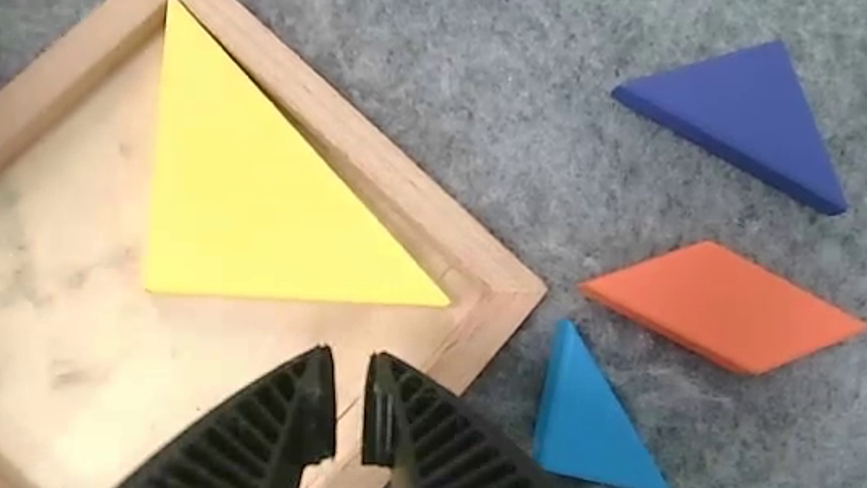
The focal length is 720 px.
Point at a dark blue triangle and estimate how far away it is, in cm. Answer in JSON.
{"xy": [740, 111], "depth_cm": 18.7}
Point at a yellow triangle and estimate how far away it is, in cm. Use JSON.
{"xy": [257, 200], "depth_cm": 16.4}
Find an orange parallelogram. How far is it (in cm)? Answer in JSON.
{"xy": [724, 306], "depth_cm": 17.7}
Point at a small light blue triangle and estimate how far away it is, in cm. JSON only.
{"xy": [587, 419], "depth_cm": 16.8}
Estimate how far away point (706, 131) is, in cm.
18.6
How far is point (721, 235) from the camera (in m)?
0.190
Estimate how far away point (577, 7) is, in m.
0.195
